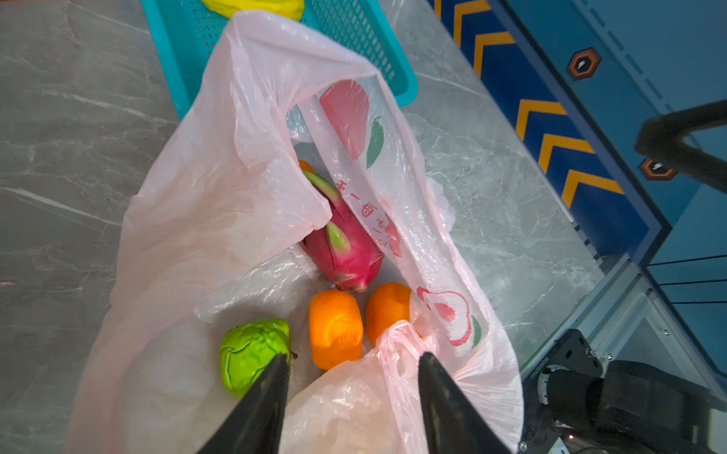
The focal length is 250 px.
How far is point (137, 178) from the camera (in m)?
0.300
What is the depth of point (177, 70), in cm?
23.8
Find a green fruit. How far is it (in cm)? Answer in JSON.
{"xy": [256, 341], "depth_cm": 23.3}
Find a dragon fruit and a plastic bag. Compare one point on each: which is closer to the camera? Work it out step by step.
Dragon fruit: pixel (342, 249), depth ~ 25.2 cm
Plastic bag: pixel (213, 267), depth ~ 13.4 cm
Depths: 13.4 < 25.2
Closer to the camera: plastic bag
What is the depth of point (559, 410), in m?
0.324
